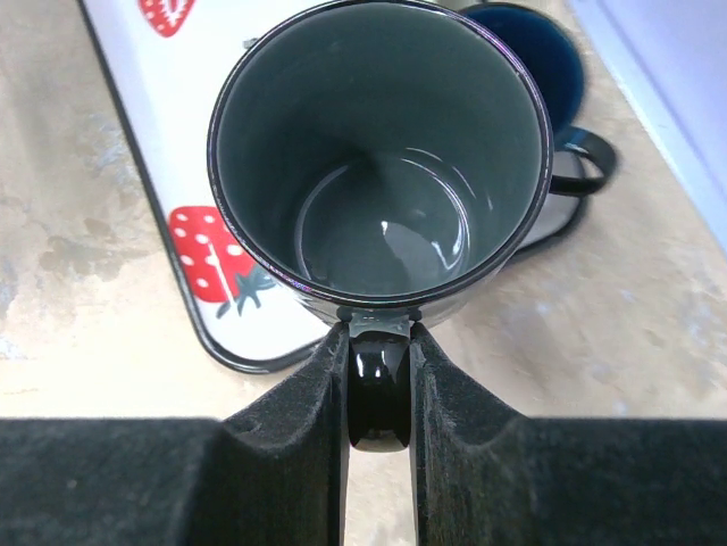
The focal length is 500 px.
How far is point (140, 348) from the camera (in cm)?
31.8
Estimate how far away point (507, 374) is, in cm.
30.5
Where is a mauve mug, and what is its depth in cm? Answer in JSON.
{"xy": [381, 137], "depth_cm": 18.0}
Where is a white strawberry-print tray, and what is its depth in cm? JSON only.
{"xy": [169, 42], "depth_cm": 35.9}
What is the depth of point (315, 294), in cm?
12.1
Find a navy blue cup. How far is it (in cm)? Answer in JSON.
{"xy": [525, 29], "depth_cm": 26.0}
